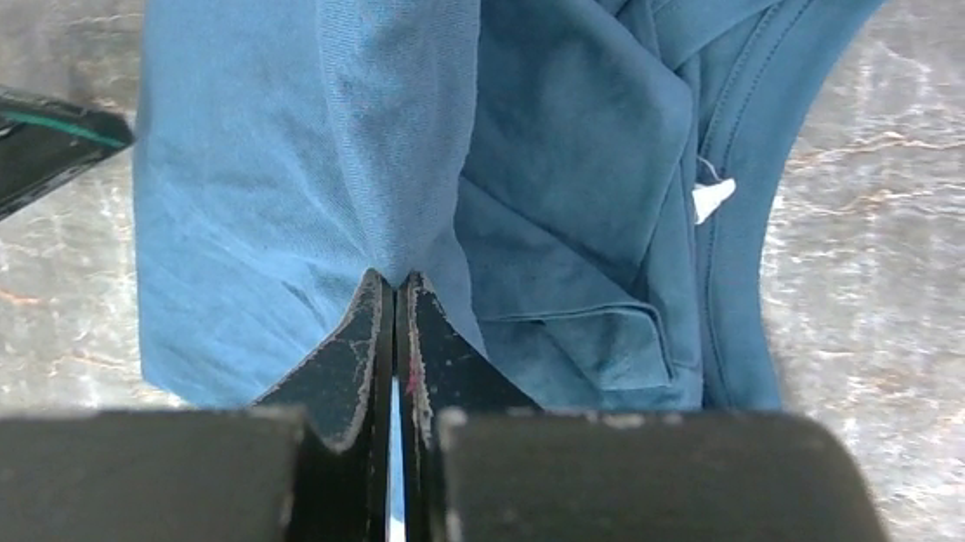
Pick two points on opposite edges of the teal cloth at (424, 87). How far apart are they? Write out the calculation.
Actual size ~ 25.3 cm
Opposite edges: (143, 85), (817, 91)
Size in pixels = sqrt((817 - 143)**2 + (91 - 85)**2) = 674 px
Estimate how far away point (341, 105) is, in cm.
13.8
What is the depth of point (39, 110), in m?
0.228
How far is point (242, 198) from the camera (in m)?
0.263
